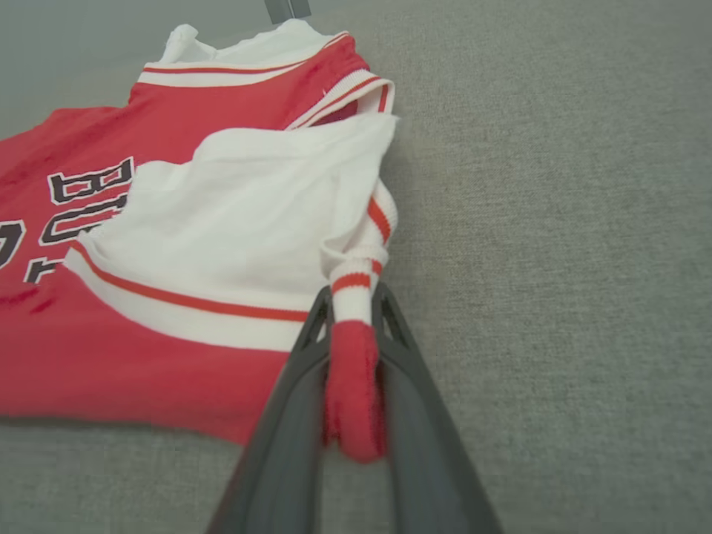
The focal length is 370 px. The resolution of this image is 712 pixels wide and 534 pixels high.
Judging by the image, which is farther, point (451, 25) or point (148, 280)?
point (451, 25)

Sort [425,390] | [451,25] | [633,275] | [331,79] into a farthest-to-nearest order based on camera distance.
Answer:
[451,25]
[331,79]
[633,275]
[425,390]

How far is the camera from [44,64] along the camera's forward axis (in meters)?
0.710

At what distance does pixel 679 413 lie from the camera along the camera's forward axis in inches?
4.06

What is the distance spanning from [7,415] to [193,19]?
0.726 m

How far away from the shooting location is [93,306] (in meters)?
0.146

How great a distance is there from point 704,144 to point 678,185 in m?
0.029

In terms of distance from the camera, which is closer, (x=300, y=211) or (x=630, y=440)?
(x=630, y=440)

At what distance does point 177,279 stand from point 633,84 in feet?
0.751

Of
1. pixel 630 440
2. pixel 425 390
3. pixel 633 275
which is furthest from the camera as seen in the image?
pixel 633 275

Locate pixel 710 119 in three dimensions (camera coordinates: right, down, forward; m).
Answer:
(0.154, -0.064, 0.158)

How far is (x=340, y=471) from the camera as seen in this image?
11.2cm

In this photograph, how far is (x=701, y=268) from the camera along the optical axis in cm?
12.3

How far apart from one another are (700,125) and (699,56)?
0.202 feet

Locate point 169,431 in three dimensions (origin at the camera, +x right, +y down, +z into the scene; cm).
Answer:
(-6.7, 5.9, 12.8)

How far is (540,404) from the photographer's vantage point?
111 millimetres

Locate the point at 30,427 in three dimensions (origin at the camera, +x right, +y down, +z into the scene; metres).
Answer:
(-0.132, 0.066, 0.139)

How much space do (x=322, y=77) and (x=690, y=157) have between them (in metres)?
0.177

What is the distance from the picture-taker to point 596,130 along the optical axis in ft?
0.540

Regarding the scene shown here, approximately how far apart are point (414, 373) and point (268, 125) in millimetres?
167

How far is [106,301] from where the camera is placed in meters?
0.146

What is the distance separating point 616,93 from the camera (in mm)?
177

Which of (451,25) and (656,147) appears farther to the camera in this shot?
(451,25)
